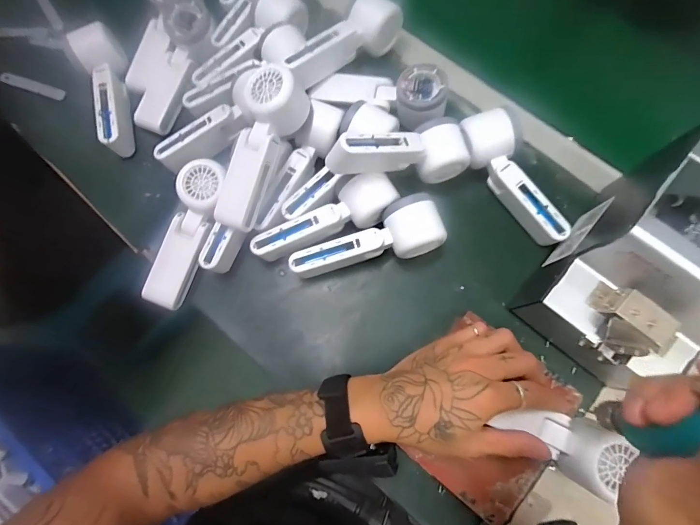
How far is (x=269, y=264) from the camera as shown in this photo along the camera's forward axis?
42.2 cm

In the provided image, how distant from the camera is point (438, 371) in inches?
11.99

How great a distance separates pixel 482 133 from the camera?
0.39m

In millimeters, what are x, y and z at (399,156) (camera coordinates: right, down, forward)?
(53, -115, 392)

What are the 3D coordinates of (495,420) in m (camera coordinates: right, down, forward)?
(0.126, 0.136, 0.314)

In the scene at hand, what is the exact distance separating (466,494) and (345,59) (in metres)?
0.47

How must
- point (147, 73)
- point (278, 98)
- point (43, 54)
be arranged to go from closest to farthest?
point (278, 98) → point (147, 73) → point (43, 54)

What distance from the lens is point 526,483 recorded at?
0.32 meters

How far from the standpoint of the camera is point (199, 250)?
1.290 ft

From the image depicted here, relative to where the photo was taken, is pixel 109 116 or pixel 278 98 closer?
pixel 278 98

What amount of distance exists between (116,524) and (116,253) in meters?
0.56

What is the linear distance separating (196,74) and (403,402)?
43.4cm

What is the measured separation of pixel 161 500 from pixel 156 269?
219mm

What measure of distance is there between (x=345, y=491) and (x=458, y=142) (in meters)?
0.46

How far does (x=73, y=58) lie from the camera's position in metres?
0.43

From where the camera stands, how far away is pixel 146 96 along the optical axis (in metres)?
0.45

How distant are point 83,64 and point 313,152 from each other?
29.3 centimetres

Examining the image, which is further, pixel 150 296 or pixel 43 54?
pixel 43 54

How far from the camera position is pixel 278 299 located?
0.41 m

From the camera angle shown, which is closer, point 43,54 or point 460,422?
point 460,422

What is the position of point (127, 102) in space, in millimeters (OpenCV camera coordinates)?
(-275, -198, 448)

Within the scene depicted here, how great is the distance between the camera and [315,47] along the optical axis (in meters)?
0.41

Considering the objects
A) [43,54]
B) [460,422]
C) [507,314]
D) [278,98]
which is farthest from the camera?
[43,54]
